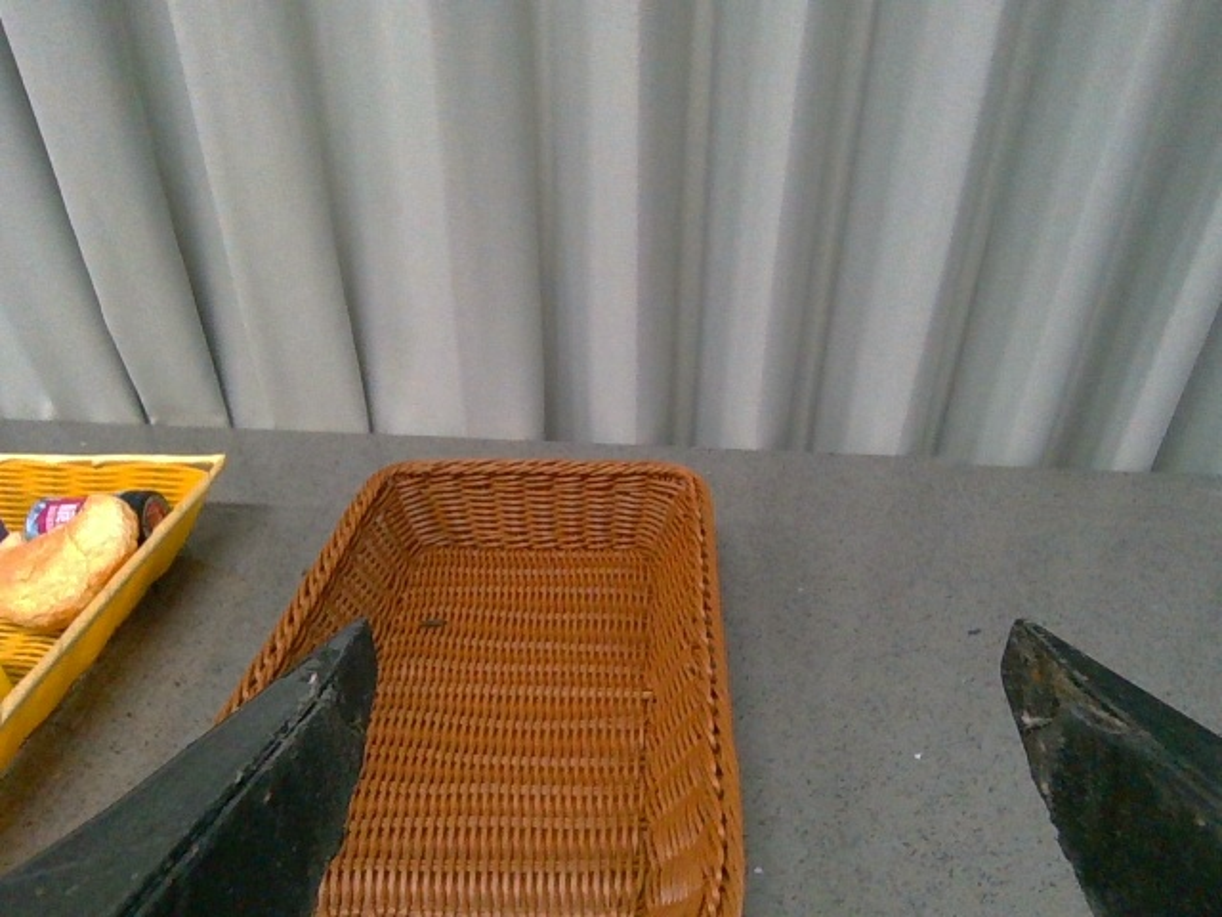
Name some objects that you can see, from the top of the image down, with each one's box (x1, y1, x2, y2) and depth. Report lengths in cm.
- gray curtain: [0, 0, 1222, 472], 64.0 cm
- yellow plastic bin: [0, 453, 225, 768], 40.3 cm
- brown wicker basket: [223, 460, 745, 917], 41.5 cm
- bread loaf: [0, 495, 139, 630], 47.4 cm

